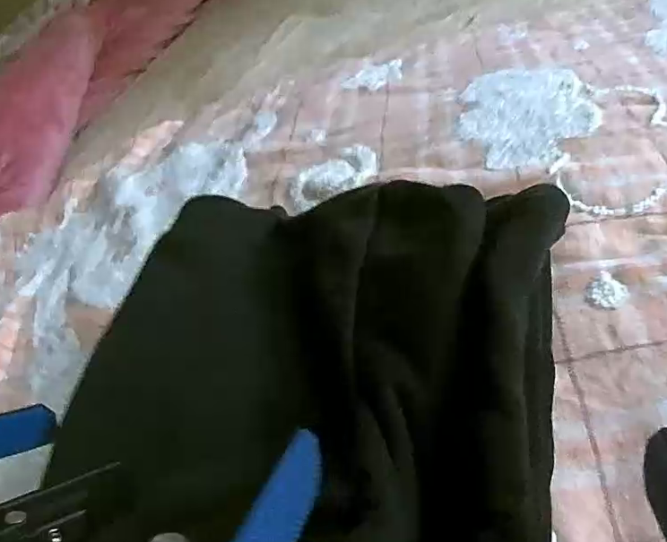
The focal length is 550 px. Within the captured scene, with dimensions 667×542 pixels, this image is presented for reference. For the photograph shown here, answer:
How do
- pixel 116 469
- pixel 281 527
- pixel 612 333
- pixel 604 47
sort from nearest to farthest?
pixel 281 527 → pixel 116 469 → pixel 612 333 → pixel 604 47

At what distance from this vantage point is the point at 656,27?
1.195 ft

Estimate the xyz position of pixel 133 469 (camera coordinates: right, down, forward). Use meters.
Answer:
(-0.073, 0.066, 0.174)

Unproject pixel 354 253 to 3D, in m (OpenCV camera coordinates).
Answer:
(0.008, -0.006, 0.209)

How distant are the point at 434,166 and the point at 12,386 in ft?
1.17

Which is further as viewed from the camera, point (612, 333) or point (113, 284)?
point (113, 284)

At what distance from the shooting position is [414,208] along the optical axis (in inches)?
8.31

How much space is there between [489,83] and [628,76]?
10.5cm

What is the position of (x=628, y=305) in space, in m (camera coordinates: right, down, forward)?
(0.117, 0.014, 0.197)

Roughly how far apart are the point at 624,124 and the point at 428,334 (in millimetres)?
211

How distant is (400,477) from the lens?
0.432ft

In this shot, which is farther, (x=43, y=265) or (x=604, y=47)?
(x=43, y=265)

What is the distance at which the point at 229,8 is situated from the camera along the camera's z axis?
3.900 feet

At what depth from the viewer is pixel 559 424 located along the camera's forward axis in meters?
0.18

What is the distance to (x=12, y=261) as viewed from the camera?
588 mm

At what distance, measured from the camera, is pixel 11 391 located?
1.232 feet

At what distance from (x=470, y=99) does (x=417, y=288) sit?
0.805ft

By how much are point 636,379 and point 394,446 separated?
100mm

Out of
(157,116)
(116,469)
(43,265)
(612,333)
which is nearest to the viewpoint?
(116,469)

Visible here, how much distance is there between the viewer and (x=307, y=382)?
0.597 ft

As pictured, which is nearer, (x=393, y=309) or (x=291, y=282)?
(x=393, y=309)

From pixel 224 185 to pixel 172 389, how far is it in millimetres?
257

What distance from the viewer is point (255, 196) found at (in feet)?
1.30
